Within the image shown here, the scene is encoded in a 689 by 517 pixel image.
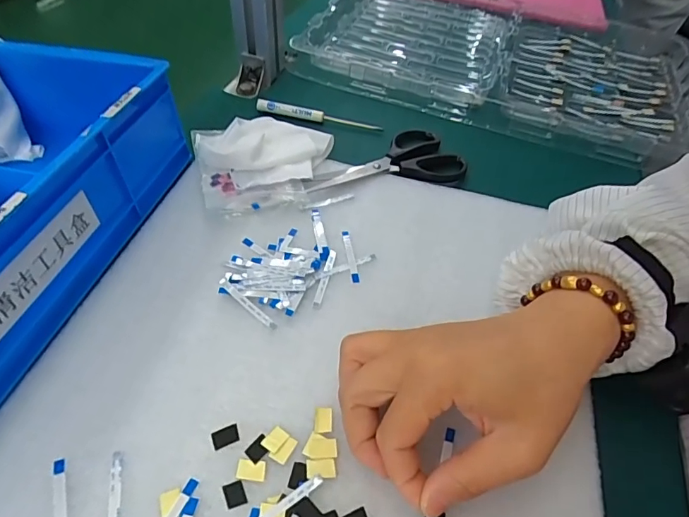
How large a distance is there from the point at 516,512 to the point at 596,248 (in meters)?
0.149

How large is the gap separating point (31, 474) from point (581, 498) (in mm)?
289

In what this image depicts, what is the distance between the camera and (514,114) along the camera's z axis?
496 millimetres

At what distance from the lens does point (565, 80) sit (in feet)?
1.841

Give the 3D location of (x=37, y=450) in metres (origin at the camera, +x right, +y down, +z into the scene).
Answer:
(-0.162, 0.102, 0.246)

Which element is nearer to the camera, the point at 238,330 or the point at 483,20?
the point at 238,330

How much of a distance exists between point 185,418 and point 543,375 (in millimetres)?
195

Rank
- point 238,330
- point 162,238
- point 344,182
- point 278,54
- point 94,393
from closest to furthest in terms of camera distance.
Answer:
point 94,393 → point 238,330 → point 162,238 → point 344,182 → point 278,54

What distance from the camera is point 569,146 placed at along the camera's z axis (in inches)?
18.39

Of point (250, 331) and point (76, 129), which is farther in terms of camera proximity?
point (76, 129)

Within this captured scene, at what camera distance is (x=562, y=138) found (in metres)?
0.473

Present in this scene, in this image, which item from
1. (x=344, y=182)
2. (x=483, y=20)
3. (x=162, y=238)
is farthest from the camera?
(x=483, y=20)

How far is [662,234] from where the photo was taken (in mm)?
281

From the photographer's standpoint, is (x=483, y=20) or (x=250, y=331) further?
(x=483, y=20)

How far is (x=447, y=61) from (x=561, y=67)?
0.481 feet

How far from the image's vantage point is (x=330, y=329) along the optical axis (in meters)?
0.307

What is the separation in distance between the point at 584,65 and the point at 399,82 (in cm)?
26.2

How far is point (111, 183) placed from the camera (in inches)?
13.08

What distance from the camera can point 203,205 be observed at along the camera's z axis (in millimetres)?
367

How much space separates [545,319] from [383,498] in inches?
5.05

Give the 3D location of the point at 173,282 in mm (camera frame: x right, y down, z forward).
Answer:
(-119, 16, 322)

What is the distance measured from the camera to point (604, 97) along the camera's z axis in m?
0.537

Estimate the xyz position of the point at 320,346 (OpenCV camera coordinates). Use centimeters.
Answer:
(-1.5, 5.7, 29.9)
